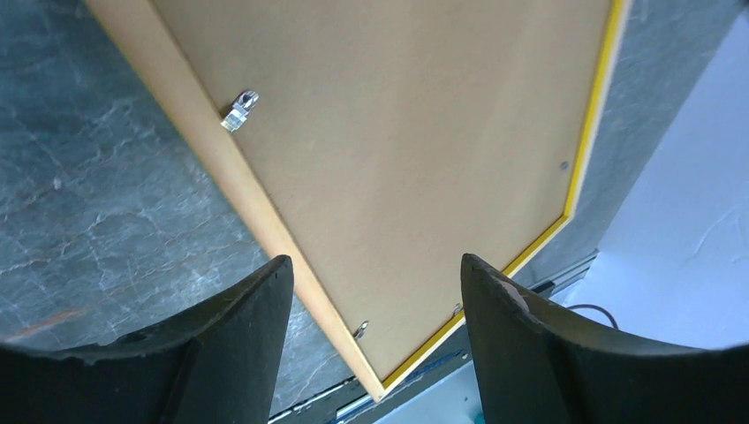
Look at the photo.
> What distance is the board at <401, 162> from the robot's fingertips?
113 millimetres
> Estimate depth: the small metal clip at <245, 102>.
164 millimetres
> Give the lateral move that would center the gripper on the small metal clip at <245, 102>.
left: 56 millimetres
